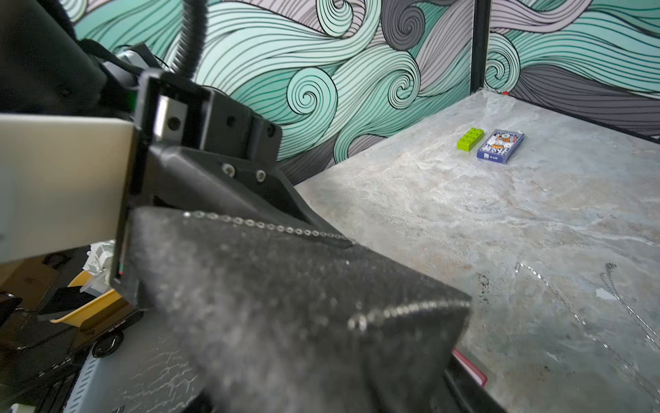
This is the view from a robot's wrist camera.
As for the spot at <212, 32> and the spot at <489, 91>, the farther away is the spot at <489, 91>.
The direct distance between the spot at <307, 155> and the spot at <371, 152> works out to 19.7 cm.
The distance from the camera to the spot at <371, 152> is 70.0 cm.
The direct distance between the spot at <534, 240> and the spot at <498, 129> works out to 30.0 cm.
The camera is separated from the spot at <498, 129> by 56.8 cm.
